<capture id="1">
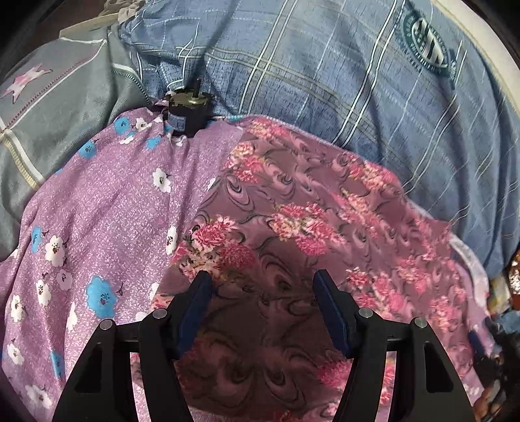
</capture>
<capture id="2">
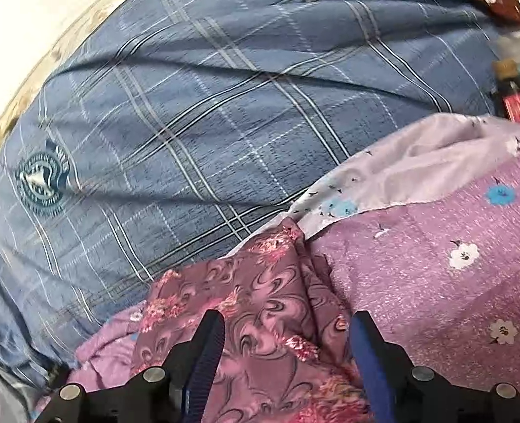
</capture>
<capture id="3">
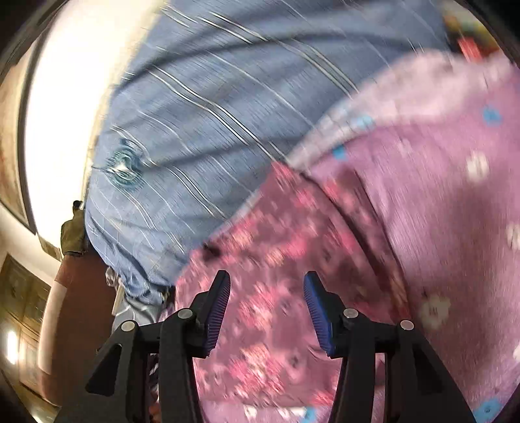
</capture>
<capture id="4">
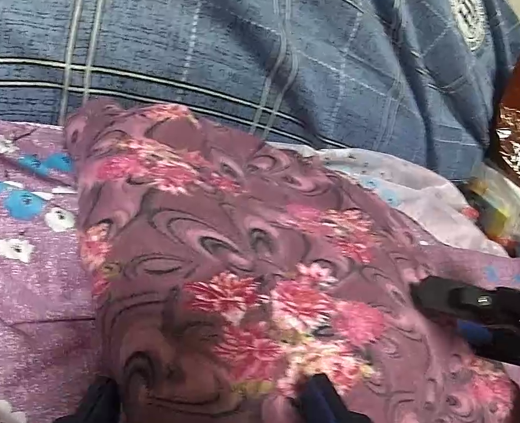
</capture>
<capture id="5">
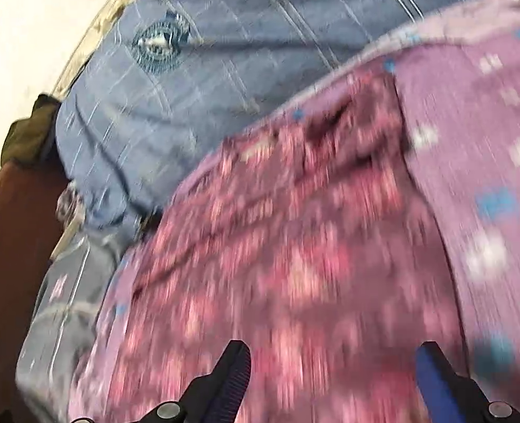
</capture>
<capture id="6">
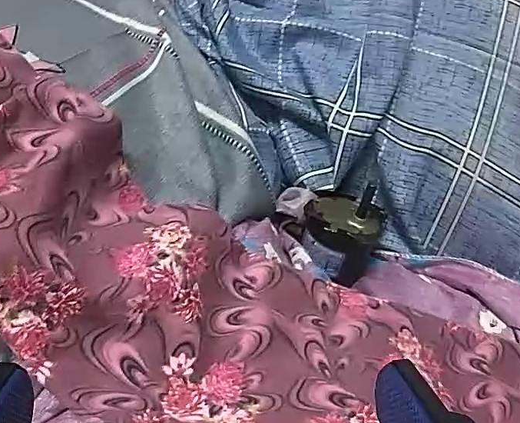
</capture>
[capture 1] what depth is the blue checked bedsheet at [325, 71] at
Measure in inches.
7.6 in
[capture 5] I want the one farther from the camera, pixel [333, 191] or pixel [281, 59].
pixel [281, 59]
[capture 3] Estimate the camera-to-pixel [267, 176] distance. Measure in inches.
12.8 in
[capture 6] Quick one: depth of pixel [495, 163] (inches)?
10.0 in
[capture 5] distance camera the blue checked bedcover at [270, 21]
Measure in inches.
18.0 in
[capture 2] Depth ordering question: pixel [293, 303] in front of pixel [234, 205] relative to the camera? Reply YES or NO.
YES
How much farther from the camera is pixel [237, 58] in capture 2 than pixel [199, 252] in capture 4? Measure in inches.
7.0 in
